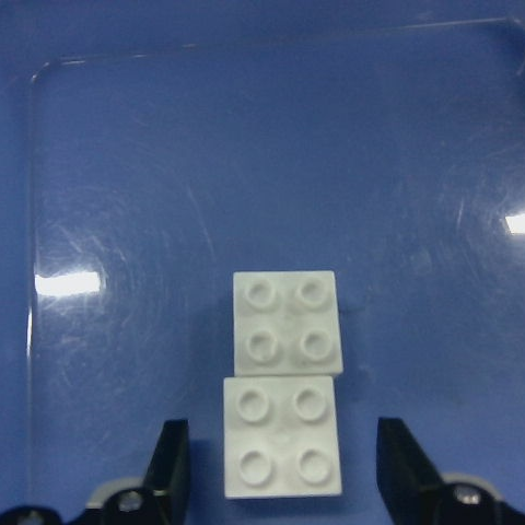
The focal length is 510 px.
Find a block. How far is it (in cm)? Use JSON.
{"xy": [280, 427], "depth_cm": 14.5}
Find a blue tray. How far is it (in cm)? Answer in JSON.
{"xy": [127, 153], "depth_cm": 19.9}
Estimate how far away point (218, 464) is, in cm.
16.0
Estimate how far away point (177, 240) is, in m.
0.186
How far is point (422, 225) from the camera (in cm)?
19.0
